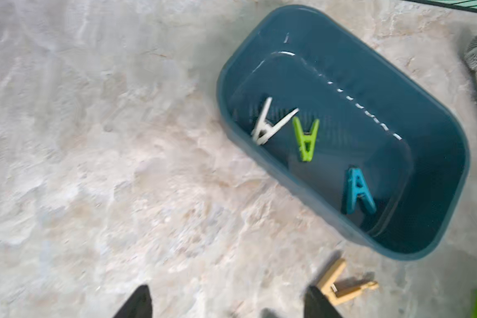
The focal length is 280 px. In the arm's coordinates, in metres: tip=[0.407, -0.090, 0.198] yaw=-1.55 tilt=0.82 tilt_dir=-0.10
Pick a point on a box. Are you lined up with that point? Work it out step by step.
Box: pixel (437, 159)
Spot straight below the gripper: (203, 259)
Offset right in the image ≈ 0.247 m
Offset up in the image ≈ 0.092 m
Image right, in the arm's axes = (cos(yaw), sin(yaw)) = (cos(-1.55), sin(-1.55)) = (0.021, -1.000)
Image up, in the arm's axes = (-sin(yaw), cos(yaw)) = (1.000, 0.021)
Move = offset right × image right + offset up × image up = 0.247 × (0.021, -1.000) + 0.092 × (1.000, 0.021) = (0.097, -0.245) m
Target = tip + move = (0.407, -0.090) + (0.097, -0.245) = (0.504, -0.335) m
Length of the move = √(0.097² + (-0.245)²) = 0.264 m
Lined up (within 0.02 m)? 0.264 ≥ 0.02, so no
